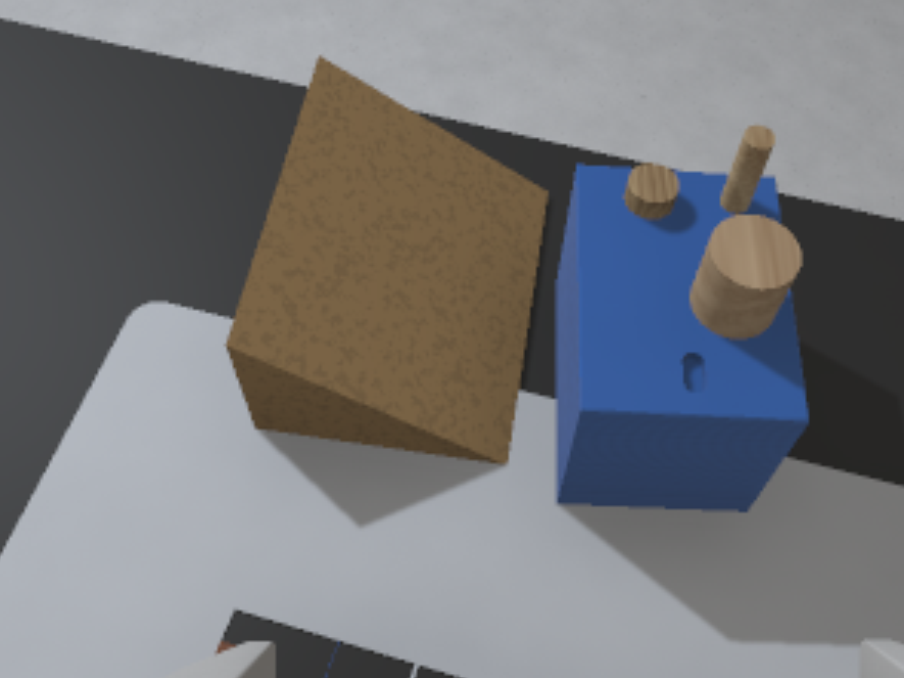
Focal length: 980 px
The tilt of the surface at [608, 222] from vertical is 90 degrees.
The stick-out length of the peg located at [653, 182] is 0.8 cm.
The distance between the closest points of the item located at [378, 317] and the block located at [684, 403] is 0.9 cm.
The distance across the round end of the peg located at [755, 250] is 2.8 cm.
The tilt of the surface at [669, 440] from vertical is 0 degrees.
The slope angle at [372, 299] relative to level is 31 degrees.
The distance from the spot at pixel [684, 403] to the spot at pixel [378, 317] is 11.5 cm.
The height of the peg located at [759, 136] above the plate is 3.0 cm.
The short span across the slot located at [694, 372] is 0.7 cm.
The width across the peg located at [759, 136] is 1.0 cm.
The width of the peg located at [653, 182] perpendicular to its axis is 1.7 cm.
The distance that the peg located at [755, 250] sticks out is 2.6 cm.
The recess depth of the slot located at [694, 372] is 0.4 cm.
